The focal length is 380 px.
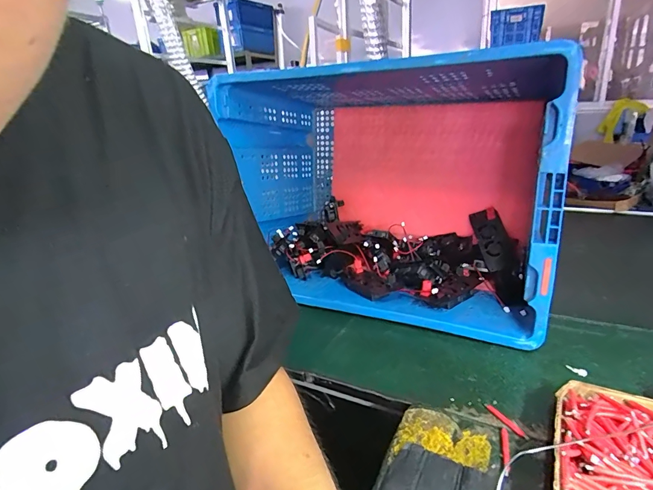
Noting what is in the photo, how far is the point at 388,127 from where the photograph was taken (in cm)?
84.8

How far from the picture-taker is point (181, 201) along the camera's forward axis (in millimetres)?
246

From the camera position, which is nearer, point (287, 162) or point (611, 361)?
point (611, 361)

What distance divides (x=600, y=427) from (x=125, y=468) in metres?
0.389

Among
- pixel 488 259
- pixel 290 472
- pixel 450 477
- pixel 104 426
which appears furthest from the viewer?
pixel 488 259

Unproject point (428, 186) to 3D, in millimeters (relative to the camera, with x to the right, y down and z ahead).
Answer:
(227, -131, 834)

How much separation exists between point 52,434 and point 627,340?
657 millimetres

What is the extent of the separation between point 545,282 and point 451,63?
31.8 cm

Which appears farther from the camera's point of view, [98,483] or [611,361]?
[611,361]

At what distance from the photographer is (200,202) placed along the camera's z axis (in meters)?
0.259

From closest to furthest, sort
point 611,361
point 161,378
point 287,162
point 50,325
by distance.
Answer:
point 50,325
point 161,378
point 611,361
point 287,162

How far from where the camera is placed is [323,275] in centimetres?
78.3

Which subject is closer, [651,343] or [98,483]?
[98,483]

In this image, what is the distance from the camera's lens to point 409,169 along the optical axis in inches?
33.20

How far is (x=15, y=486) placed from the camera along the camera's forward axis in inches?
6.68

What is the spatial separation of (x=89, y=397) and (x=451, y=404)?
1.256 ft

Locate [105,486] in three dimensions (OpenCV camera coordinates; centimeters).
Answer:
(-10.7, 11.8, 19.6)

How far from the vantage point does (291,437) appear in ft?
1.008

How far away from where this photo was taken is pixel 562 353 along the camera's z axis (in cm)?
51.2

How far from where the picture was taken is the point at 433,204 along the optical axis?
83.2 cm

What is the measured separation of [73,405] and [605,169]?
1688 mm

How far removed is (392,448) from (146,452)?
264 mm

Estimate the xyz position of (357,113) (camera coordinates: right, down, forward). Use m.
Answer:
(0.073, -0.299, 0.871)
